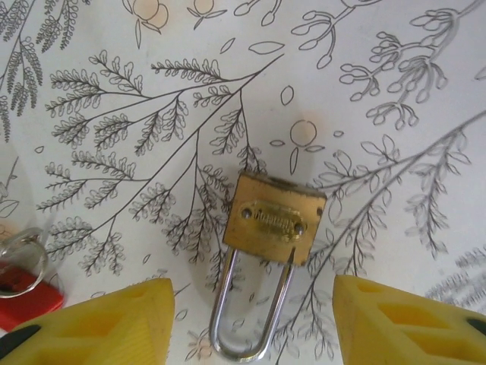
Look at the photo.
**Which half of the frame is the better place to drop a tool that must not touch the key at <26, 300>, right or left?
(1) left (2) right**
2

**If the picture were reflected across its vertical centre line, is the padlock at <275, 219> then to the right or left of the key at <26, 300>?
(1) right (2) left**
2

